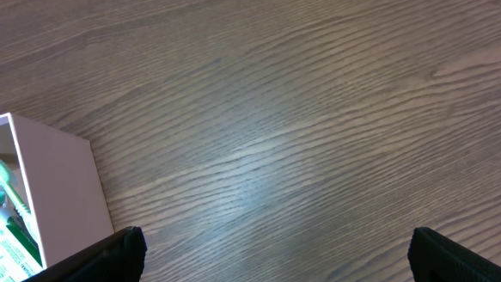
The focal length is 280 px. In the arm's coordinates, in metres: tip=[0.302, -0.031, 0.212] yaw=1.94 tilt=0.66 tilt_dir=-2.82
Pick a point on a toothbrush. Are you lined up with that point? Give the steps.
Toothbrush: at (21, 208)
Going straight down, the gripper lands at: (266, 218)
Offset right in the picture ≈ -0.240 m
Offset up in the picture ≈ 0.009 m
Picture right, in the arm's axes = (cos(yaw), sin(yaw)) = (cos(1.94), sin(1.94)) = (-0.361, 0.933)
Picture up, in the arm's axes = (-sin(yaw), cos(yaw)) = (-0.933, -0.361)
Move = offset right · picture right + offset up · picture up = -0.240 · (-0.361, 0.933) + 0.009 · (-0.933, -0.361) = (0.078, -0.227) m
Goal = tip + move = (0.302, -0.031) + (0.078, -0.227) = (0.380, -0.258) m
Length of the move = √(0.078² + (-0.227)²) = 0.240 m
Lined up (within 0.02 m)? 0.240 ≥ 0.02, so no
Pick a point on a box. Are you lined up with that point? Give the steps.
Box: at (46, 156)
Going straight down, the gripper lands at: (266, 218)
Offset right in the picture ≈ -0.199 m
Offset up in the picture ≈ 0.056 m
Picture right, in the arm's axes = (cos(yaw), sin(yaw)) = (cos(1.94), sin(1.94)) = (-0.361, 0.933)
Picture up, in the arm's axes = (-sin(yaw), cos(yaw)) = (-0.933, -0.361)
Move = offset right · picture right + offset up · picture up = -0.199 · (-0.361, 0.933) + 0.056 · (-0.933, -0.361) = (0.020, -0.206) m
Goal = tip + move = (0.302, -0.031) + (0.020, -0.206) = (0.322, -0.237) m
Length of the move = √(0.020² + (-0.206)²) = 0.207 m
Lined up (within 0.02 m)? 0.207 ≥ 0.02, so no
